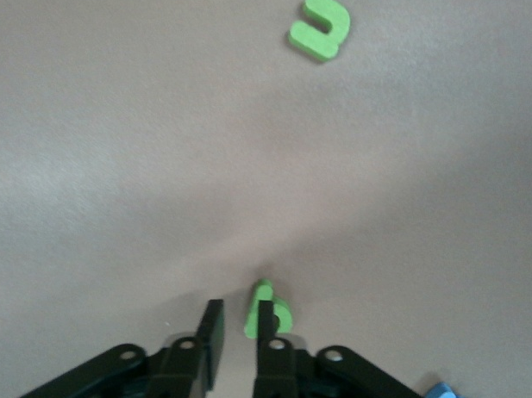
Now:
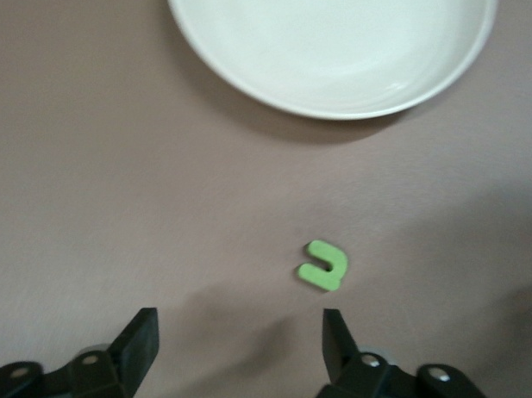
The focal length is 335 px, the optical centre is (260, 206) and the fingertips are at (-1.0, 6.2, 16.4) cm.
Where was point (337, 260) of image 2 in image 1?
[336, 19]
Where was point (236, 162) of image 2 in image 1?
out of view
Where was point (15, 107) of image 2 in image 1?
out of view
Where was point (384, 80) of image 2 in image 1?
out of view
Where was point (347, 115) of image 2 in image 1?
out of view
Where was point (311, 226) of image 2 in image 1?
out of view
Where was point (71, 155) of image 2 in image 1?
out of view
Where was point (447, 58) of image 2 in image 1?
out of view
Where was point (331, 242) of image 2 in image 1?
out of view
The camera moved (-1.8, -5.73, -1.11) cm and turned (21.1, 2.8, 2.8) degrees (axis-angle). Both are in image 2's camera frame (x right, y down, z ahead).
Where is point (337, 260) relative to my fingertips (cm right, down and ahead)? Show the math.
Match in image 1: (336, 19)
Lens distortion: small
Corrected for the turn = (336, 19) rotated by (-21.1, -2.8, -2.8) degrees = (306, 157)
Parallax in y = 157 - 260 = -103 px
Pixels from centre = 157 - 206 = -49 px
Depth = (focal length * move down - pixels from centre * move ahead) / parallax = (335 * (-5.73) - (-49) * (-1.11)) / (-103) = (-1919.55 - 54.39) / (-103) = -1973.94 / (-103) = 19.2 cm
Right of the camera = (x - centre x) * depth / focal length = (337 - 260) * 19.2 / 335 = 4.4 cm
Down from the camera = (y - centre y) * depth / focal length = (260 - 206) * 19.2 / 335 = 3.1 cm
From the fingertips = (right, down, depth) - fingertips = (4.4, 3.1, 19.2) - (-1.0, 6.2, 16.4) = (5.4, -3.1, 2.8) cm
Between the fingers? no
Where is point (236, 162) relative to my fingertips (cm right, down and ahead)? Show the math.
Match in image 1: out of view, so can't triangulate
Depth ~ 20.1 cm
Right of the camera = (x - centre x) * depth / focal length = (236 - 260) * 20.1 / 335 = -1.4 cm
Down from the camera = (y - centre y) * depth / focal length = (162 - 206) * 20.1 / 335 = -2.6 cm
From the fingertips = (right, down, depth) - fingertips = (-1.4, -2.6, 20.1) - (-1.0, 6.2, 16.4) = (-0.4, -8.8, 3.7) cm
Between the fingers? no
